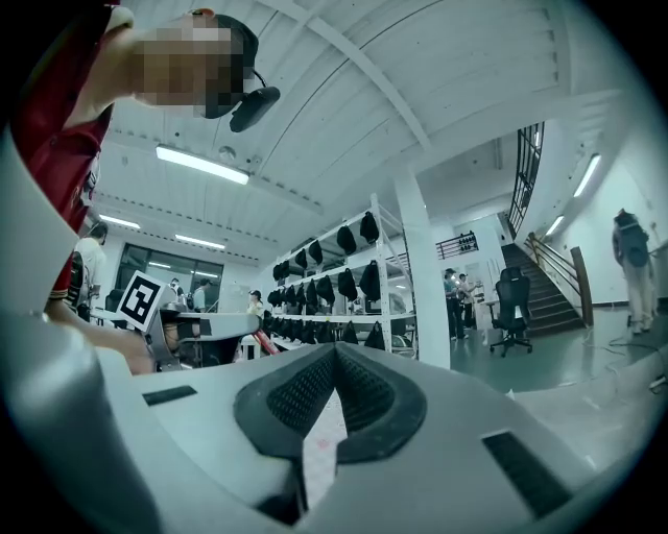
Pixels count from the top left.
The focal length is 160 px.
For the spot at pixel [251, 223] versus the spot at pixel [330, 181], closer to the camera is the spot at pixel [330, 181].
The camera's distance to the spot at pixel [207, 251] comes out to 4.13 m.
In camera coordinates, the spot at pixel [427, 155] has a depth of 1.41 m.
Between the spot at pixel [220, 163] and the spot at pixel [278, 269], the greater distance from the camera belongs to the spot at pixel [278, 269].
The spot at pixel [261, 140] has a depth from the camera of 1.46 m.
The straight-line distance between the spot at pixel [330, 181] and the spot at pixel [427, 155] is 1.34 m.
